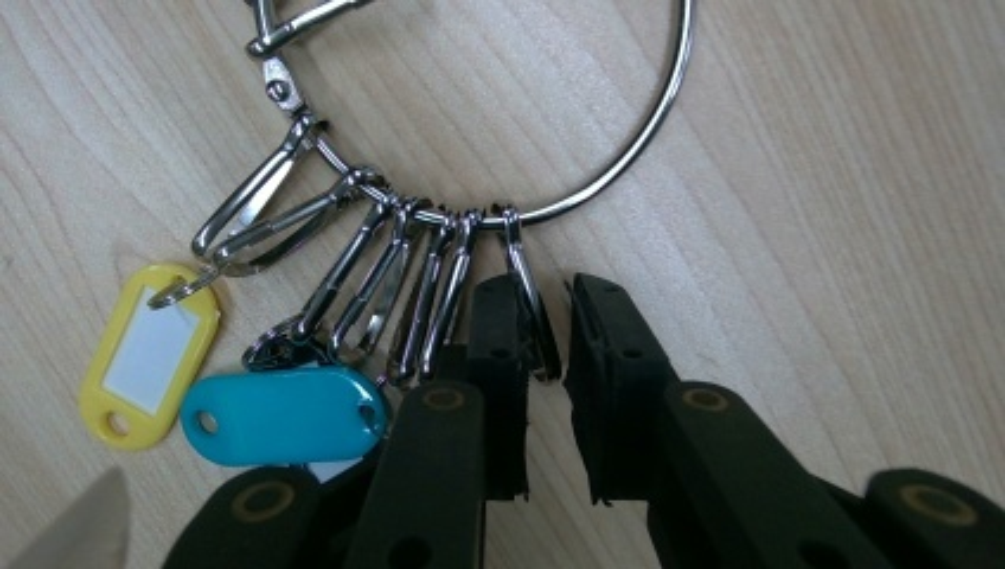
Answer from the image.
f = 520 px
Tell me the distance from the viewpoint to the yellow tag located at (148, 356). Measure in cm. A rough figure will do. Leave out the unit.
11
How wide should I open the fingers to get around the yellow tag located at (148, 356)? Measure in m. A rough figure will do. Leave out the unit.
0.02
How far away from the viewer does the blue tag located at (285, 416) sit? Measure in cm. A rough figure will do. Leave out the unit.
11
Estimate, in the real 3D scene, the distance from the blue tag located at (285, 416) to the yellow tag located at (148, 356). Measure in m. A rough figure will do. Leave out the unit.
0.03
